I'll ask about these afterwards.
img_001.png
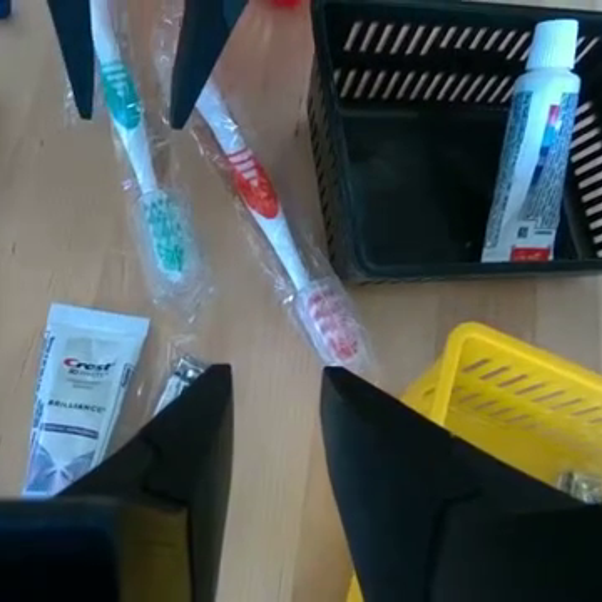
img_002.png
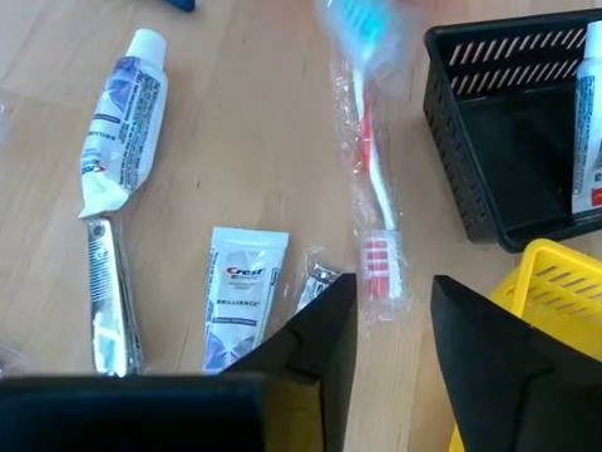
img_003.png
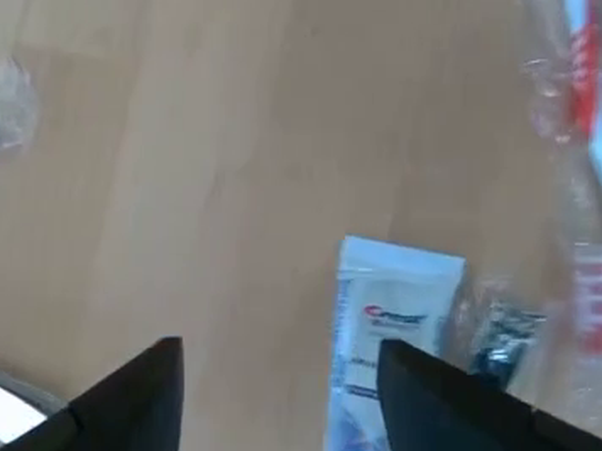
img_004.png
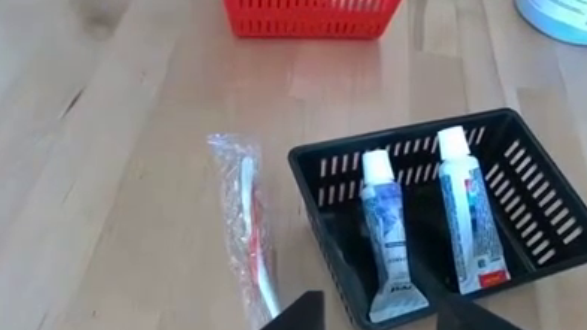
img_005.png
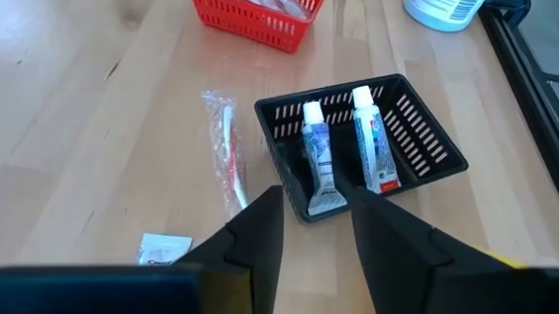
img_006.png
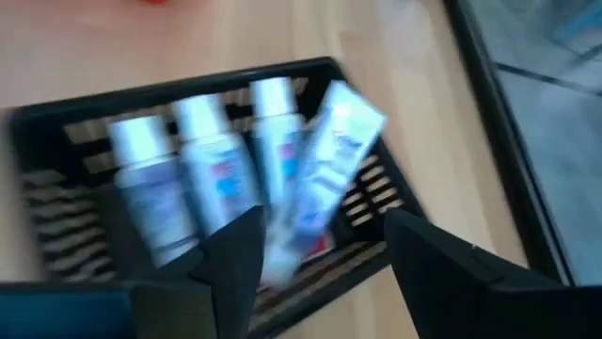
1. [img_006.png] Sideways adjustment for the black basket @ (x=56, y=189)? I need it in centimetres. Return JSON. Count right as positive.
{"right_cm": -10.6}
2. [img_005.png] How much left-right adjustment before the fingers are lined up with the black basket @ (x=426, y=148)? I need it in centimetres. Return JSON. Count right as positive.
{"right_cm": 11.5}
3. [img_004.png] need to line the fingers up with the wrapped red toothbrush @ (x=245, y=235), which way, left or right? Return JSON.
{"result": "left"}
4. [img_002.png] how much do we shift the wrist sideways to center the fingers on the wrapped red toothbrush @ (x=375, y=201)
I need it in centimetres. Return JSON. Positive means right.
{"right_cm": -0.3}
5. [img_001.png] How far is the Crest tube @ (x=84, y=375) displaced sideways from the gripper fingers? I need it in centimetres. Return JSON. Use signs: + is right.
{"right_cm": -6.2}
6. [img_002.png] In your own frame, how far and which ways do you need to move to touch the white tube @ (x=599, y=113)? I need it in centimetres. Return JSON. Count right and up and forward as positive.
{"right_cm": 11.7, "up_cm": 3.5, "forward_cm": 12.7}
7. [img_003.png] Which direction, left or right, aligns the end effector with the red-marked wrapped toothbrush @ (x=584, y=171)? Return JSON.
{"result": "right"}
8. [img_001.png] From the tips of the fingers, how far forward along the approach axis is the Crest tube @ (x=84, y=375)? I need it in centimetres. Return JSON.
{"result_cm": 7.3}
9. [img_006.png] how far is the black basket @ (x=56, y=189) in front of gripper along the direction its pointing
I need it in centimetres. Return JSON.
{"result_cm": 1.2}
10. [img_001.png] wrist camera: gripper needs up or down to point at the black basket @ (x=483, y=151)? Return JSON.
{"result": "up"}
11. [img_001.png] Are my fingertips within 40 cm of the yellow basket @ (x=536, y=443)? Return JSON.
{"result": true}
